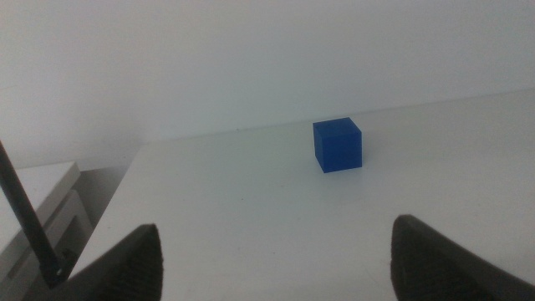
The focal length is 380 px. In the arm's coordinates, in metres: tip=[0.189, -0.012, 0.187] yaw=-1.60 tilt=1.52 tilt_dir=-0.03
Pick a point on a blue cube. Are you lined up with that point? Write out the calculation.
Blue cube: pixel (339, 144)
Going straight down, the gripper lands: below the picture
Offset right in the picture ≈ 0.072 m
Offset up in the picture ≈ 0.335 m
Picture right, in the arm's axes = (cos(yaw), sin(yaw)) = (cos(-1.60), sin(-1.60)) = (-0.029, -1.000)
Picture up, in the arm's axes = (-sin(yaw), cos(yaw)) = (1.000, -0.029)
Move = offset right × picture right + offset up × picture up = 0.072 × (-0.029, -1.000) + 0.335 × (1.000, -0.029) = (0.333, -0.082) m
New position = tip + move = (0.189, -0.012) + (0.333, -0.082) = (0.522, -0.094) m
Distance to move = √(0.333² + (-0.082)²) = 0.343 m
Lined up (within 0.02 m)? 0.343 ≥ 0.02, so no
